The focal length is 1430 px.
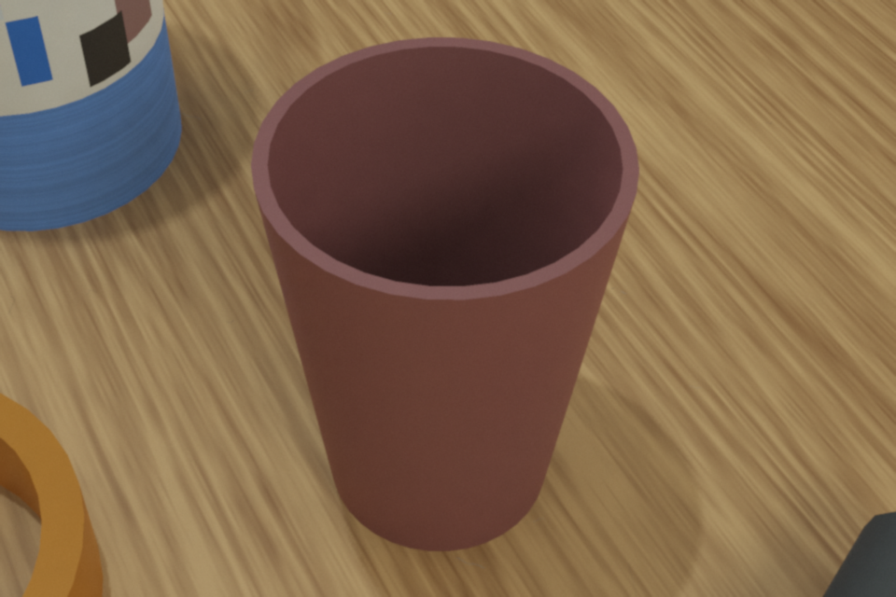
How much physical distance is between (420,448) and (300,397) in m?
0.072

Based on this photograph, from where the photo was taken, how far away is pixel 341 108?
28.4cm

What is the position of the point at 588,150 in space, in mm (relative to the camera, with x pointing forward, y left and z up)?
(279, -27, 29)

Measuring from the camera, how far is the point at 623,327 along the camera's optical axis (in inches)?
14.18

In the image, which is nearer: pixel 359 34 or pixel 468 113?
pixel 468 113

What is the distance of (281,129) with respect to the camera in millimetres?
269

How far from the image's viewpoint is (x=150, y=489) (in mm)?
325

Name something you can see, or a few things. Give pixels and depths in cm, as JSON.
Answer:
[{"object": "cup", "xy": [442, 211], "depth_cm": 31.1}]

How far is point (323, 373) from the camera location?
275 mm

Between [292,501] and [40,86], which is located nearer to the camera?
[292,501]

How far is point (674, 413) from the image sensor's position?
0.342m

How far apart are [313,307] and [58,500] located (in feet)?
0.258

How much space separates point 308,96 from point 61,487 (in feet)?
0.318

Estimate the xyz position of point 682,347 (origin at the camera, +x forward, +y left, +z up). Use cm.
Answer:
(35.6, -5.9, -1.2)

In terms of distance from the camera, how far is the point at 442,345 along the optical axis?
0.818 feet

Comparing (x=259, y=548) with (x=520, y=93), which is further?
(x=259, y=548)

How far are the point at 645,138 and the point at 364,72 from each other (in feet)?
0.479

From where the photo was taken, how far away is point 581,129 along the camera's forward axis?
0.279 meters
